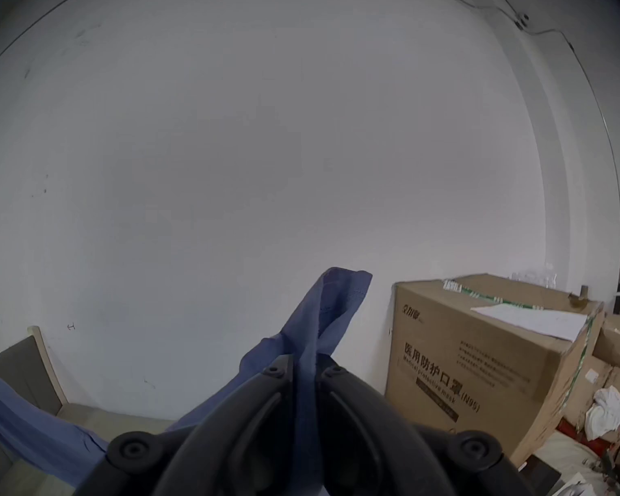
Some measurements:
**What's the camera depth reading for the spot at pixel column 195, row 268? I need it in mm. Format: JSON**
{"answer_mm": 642}

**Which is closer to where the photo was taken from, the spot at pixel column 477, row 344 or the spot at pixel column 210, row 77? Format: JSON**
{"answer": "spot at pixel column 477, row 344"}

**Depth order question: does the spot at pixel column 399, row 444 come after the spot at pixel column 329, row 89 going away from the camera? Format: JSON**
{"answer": false}

